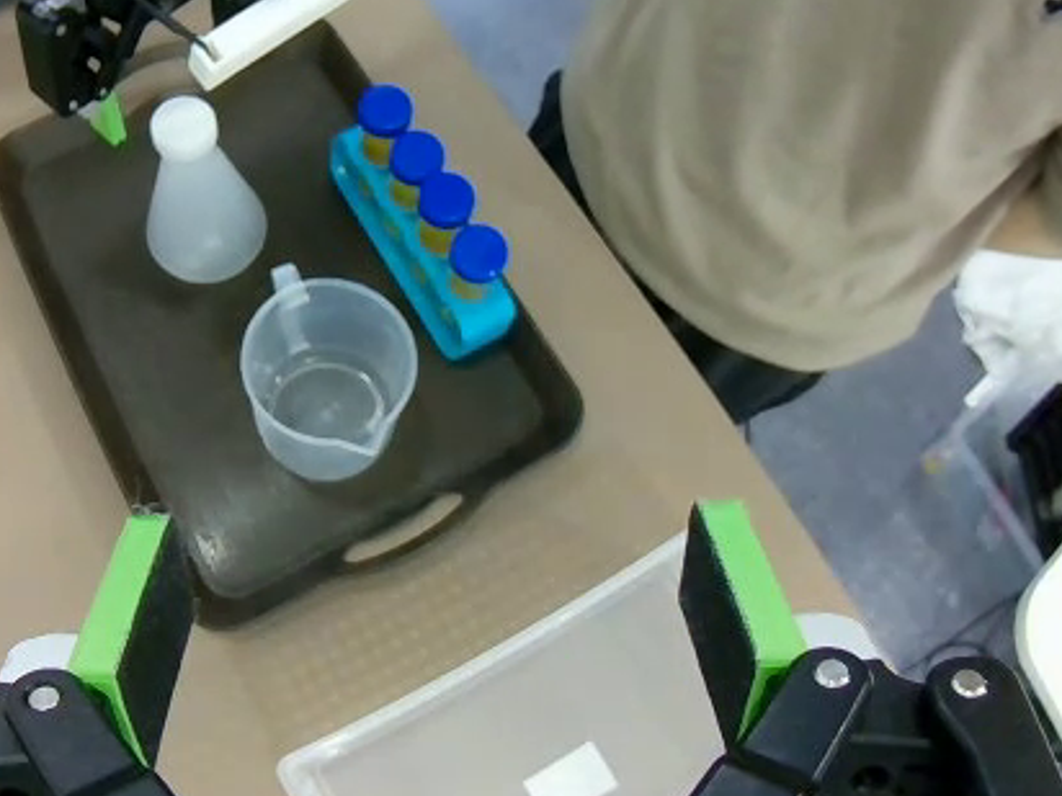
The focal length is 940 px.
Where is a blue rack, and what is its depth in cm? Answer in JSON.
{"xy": [462, 325], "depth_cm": 58.3}
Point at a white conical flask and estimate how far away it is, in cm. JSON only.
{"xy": [204, 222], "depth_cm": 58.4}
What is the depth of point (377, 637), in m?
0.547
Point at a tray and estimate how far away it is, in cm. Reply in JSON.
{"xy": [148, 338], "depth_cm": 61.3}
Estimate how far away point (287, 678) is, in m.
0.530
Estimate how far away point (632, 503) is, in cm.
59.9
